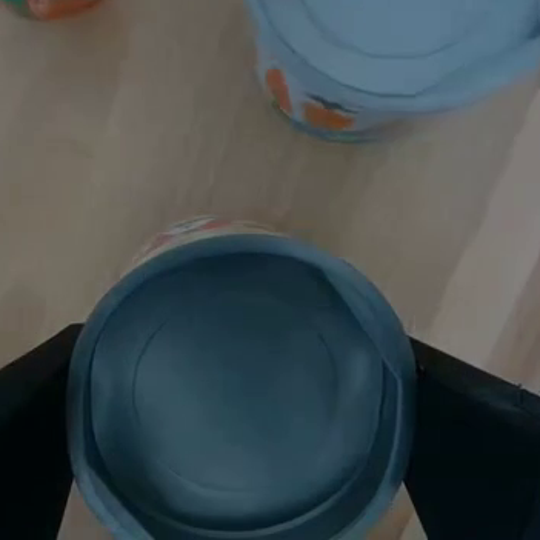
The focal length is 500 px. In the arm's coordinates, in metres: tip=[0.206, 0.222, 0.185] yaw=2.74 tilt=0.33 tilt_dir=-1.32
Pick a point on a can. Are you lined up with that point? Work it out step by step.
Can: at (239, 390)
Where the gripper would land: (243, 354)
Gap right in the picture ≈ 0.001 m
Gap up in the picture ≈ -0.003 m
Picture right, in the arm's axes = (cos(yaw), sin(yaw)) = (cos(2.74), sin(2.74)) = (-0.920, 0.391)
Picture up, in the arm's axes = (-sin(yaw), cos(yaw)) = (-0.391, -0.920)
Move = gap right * picture right + gap up * picture up = 0.001 * (-0.920, 0.391) + (-0.003) * (-0.391, -0.920) = (0.000, 0.003) m
New position = tip + move = (0.206, 0.222) + (0.000, 0.003) = (0.206, 0.225) m
Length of the move = sqrt(0.000^2 + 0.003^2) = 0.003 m
Lined up (within 0.02 m)? 0.003 < 0.02, so yes
